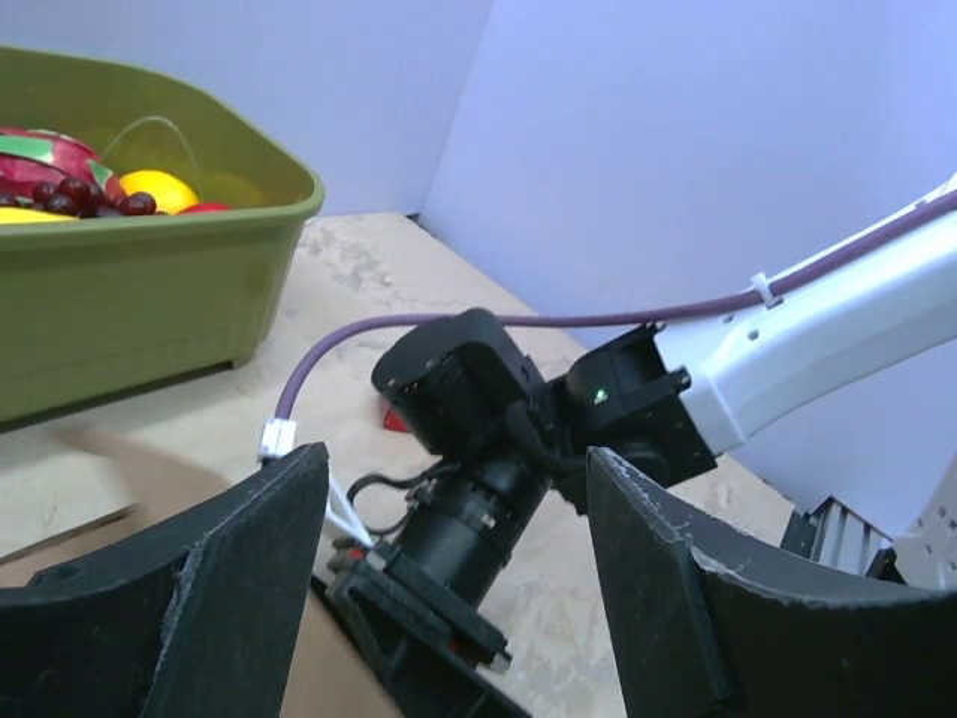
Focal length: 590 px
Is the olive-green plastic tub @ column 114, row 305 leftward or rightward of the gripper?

left

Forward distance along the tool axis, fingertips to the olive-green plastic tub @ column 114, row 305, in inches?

7.5 inches

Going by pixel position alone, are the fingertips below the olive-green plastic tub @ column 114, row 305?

yes

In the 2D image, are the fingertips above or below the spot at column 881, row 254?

below

